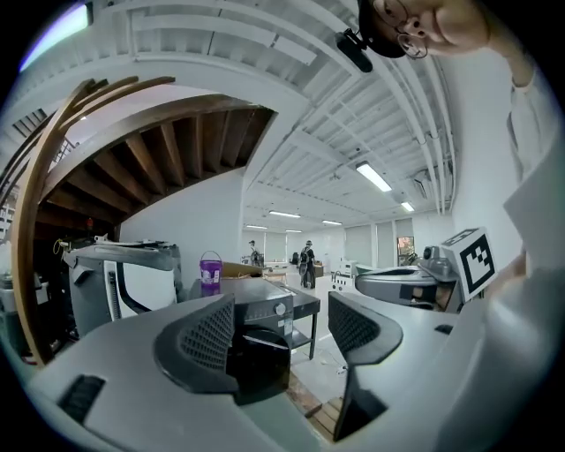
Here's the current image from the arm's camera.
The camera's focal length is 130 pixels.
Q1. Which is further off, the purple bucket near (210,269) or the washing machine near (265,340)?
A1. purple bucket

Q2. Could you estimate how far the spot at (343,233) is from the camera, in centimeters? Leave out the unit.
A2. 575.7

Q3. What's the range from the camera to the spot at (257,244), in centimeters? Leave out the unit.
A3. 625.7

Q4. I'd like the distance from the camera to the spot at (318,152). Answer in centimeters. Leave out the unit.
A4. 163.1

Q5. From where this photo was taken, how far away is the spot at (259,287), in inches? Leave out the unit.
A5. 35.0

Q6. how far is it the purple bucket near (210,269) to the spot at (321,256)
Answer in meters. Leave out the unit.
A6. 5.933

